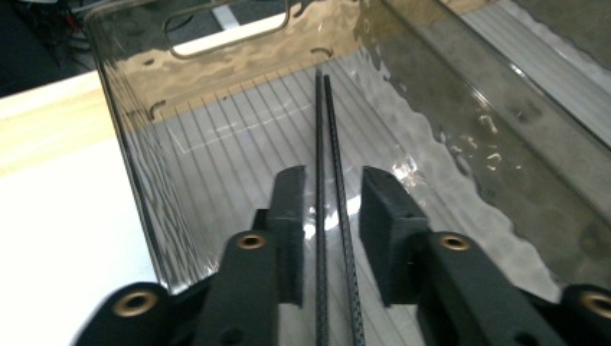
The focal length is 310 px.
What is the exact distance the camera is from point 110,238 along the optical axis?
192mm

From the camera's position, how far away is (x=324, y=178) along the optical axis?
0.210 meters

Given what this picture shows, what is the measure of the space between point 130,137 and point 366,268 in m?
0.143

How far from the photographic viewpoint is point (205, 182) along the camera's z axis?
0.209 metres

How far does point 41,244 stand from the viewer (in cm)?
19.0

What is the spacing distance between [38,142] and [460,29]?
0.953 feet

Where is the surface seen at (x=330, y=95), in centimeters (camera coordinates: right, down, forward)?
(1.9, -5.9, 24.0)

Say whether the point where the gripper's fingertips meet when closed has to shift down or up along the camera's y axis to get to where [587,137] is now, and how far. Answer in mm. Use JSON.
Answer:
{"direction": "up", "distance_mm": 23}

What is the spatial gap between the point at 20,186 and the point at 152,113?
0.097 metres

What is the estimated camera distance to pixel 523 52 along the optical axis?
26.8 centimetres

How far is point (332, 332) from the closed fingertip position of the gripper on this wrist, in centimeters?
9.5

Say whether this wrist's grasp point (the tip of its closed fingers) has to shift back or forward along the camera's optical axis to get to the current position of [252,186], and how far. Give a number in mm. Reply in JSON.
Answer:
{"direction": "forward", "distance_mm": 93}

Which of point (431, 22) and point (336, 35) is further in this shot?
point (336, 35)

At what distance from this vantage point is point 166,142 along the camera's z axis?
0.224m

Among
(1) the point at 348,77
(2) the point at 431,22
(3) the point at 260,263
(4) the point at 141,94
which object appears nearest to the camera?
(3) the point at 260,263

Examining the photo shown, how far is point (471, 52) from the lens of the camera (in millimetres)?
171

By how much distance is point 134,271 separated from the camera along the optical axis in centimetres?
18.3

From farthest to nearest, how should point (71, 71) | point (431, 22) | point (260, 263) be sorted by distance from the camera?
point (71, 71) > point (431, 22) > point (260, 263)

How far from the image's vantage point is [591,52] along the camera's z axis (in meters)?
0.259

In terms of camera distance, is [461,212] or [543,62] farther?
[543,62]

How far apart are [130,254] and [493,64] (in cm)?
23.1

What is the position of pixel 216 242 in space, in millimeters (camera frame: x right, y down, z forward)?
(-54, 43, 190)

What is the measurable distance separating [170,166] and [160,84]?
2.44 inches

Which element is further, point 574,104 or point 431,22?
point 574,104

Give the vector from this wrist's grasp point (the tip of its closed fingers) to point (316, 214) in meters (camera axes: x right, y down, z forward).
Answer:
(-0.003, 0.018, 0.084)

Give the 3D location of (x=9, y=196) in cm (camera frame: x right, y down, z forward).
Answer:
(-19.5, 1.6, 20.5)

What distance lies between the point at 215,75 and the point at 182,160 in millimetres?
72
